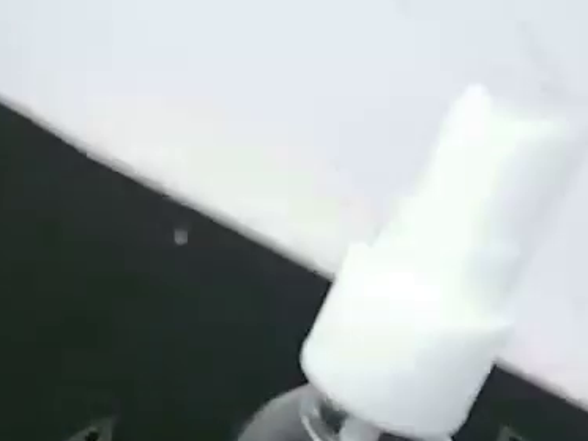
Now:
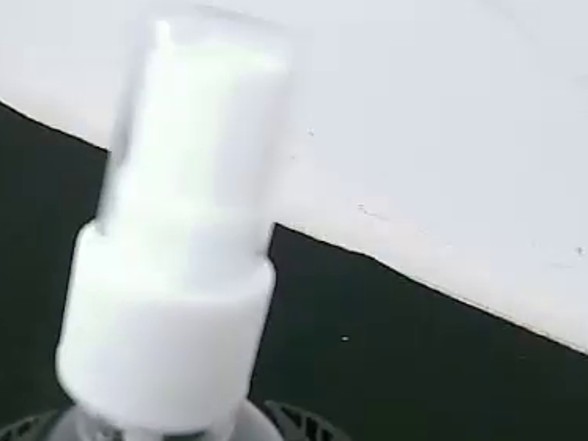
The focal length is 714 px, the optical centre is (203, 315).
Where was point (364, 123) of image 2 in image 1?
[412, 170]
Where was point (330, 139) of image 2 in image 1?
[376, 182]
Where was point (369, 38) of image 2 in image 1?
[426, 92]
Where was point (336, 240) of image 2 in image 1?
hidden
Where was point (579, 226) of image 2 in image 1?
out of view
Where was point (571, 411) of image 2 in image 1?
out of view
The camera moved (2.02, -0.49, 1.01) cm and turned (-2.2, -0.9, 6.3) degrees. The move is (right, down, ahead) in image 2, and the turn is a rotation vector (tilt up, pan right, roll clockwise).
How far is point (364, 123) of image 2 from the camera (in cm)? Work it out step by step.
Match in image 1: (412, 170)
Lens distortion: small
With the camera's turn undone = (412, 170) rotated by (2.2, 0.9, -6.3) degrees = (407, 117)
Parallax in x = 407 − 364 = 43 px
Pixels from centre = 407 − 203 = 204 px
Depth = (focal length × move right − pixels from centre × move ahead) ÷ parallax = (714 × 2.02 − 204 × 1.01) ÷ 43 = (1442.28 − 206.04) ÷ 43 = 1236.24 ÷ 43 = 28.7 cm
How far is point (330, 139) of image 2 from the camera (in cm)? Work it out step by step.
Match in image 1: (376, 182)
Lens distortion: small
With the camera's turn undone = (376, 182) rotated by (2.2, 0.9, -6.3) degrees = (372, 134)
Parallax in x = 372 − 330 = 42 px
Pixels from centre = 372 − 203 = 169 px
Depth = (focal length × move right − pixels from centre × move ahead) ÷ parallax = (714 × 2.02 − 169 × 1.01) ÷ 42 = (1442.28 − 170.69) ÷ 42 = 1271.59 ÷ 42 = 30.3 cm
